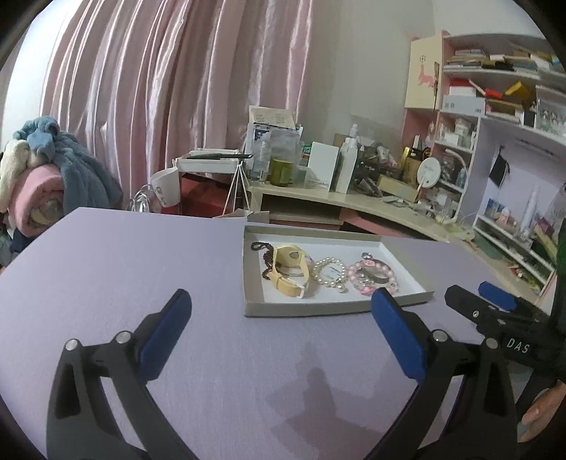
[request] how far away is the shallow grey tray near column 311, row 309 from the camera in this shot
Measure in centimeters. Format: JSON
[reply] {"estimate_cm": 24.2}
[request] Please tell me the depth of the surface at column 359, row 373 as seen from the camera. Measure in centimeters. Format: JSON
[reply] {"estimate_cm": 18.1}
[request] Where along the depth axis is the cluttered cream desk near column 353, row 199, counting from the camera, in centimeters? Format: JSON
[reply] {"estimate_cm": 85.0}
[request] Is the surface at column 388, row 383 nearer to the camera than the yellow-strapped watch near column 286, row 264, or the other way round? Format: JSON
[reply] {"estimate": "surface at column 388, row 383"}
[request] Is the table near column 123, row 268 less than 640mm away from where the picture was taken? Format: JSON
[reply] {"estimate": true}
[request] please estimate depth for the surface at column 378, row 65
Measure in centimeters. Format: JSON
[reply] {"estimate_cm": 92.3}
